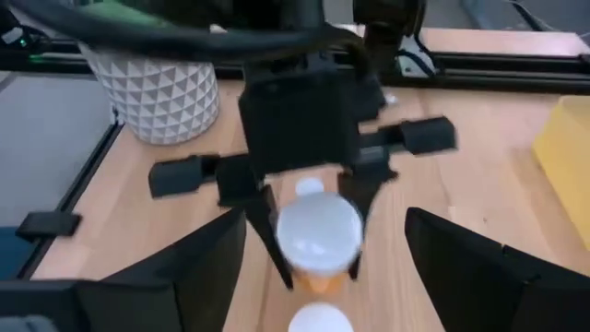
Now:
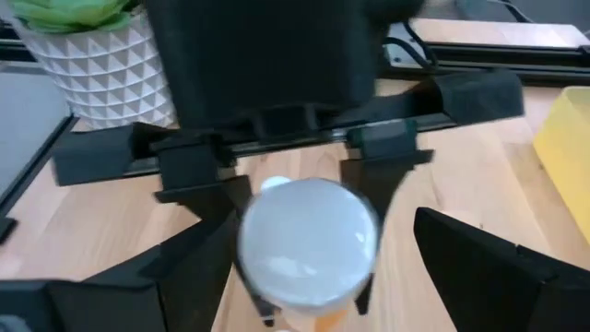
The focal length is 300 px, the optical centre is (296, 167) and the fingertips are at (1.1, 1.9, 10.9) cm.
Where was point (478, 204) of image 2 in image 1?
[482, 201]
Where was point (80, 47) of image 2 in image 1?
[139, 68]
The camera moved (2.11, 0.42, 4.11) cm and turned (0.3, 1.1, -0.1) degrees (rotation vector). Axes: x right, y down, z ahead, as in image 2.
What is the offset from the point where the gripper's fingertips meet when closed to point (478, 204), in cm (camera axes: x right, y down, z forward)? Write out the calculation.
In image 1: (482, 201)
Lens distortion: small
With the camera's turn undone = (482, 201) rotated by (-0.3, -1.1, 0.1) degrees = (474, 203)
Disparity in x = 474 − 478 = -4 px, too small to triangulate
Estimated depth ≈ 29.5 cm
Right of the camera ≈ 18.2 cm
Down from the camera ≈ 3.7 cm
From the fingertips = (right, down, depth) − fingertips = (18.2, 3.7, 29.5) − (1.1, 1.9, 10.9) = (17.1, 1.8, 18.6) cm
Between the fingers? no
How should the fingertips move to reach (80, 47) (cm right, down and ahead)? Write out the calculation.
In image 1: (139, 68)
Lens distortion: small
With the camera's turn undone = (139, 68) rotated by (-0.3, -1.1, 0.1) degrees = (132, 68)
Disparity in x = 132 − 80 = 52 px
Pixels from centre = 132 − 296 = -164 px
Depth = (focal length × move right − pixels from centre × move ahead) / disparity = (300 × 2.11 − (-164) × 4.11) / 52 = (633 − (-674.04)) / 52 = 1307.04 / 52 = 25.1 cm
Right of the camera ≈ -18.3 cm
Down from the camera ≈ -10.2 cm
From the fingertips = (right, down, depth) − fingertips = (-18.3, -10.2, 25.1) − (1.1, 1.9, 10.9) = (-19.4, -12.1, 14.2) cm
Between the fingers? no
